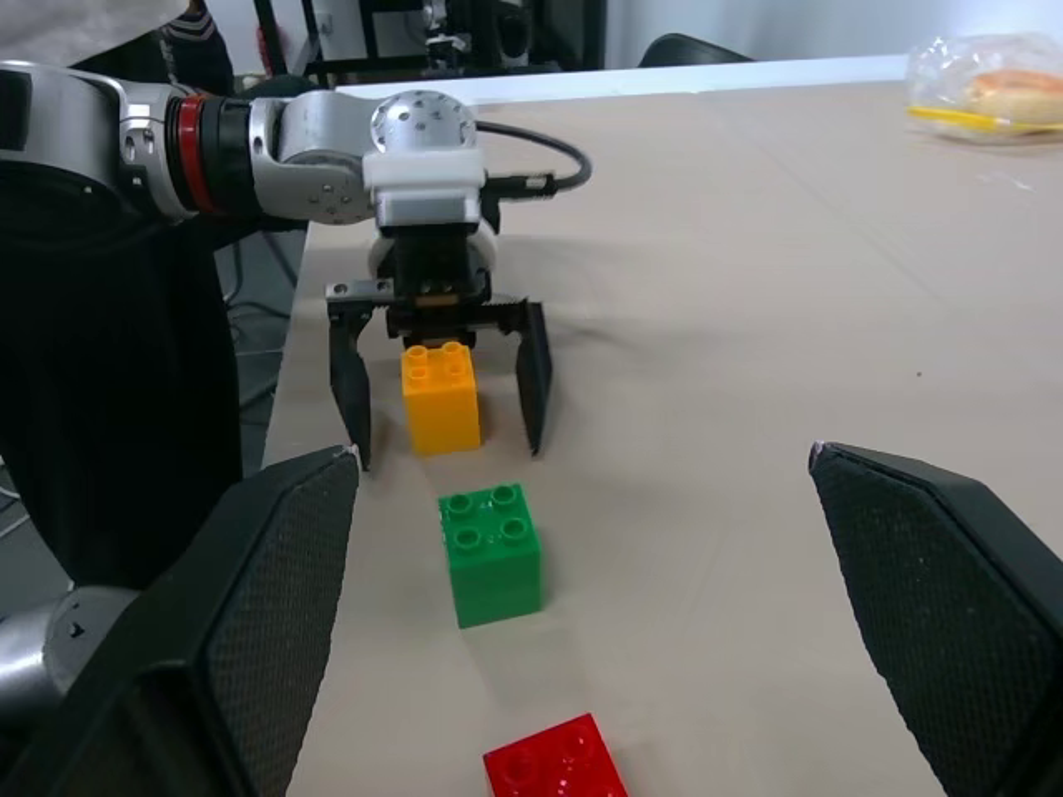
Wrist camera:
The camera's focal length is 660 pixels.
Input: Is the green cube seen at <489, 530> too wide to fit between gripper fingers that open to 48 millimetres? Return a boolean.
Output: false
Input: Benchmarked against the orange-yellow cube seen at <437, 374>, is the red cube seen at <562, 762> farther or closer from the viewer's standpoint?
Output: closer
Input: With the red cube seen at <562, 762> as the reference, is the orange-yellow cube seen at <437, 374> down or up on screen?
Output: up
